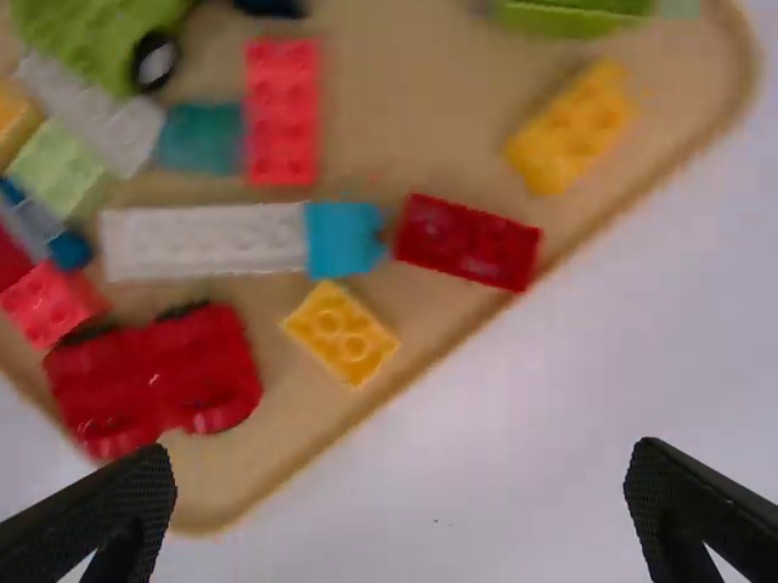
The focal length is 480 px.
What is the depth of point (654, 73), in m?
0.229
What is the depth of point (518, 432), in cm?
26.2
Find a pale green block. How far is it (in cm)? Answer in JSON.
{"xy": [55, 169], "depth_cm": 21.4}
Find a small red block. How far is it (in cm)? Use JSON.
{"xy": [50, 300], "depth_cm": 22.0}
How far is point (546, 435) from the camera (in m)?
0.263
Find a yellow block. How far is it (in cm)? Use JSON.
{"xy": [331, 324], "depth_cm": 22.8}
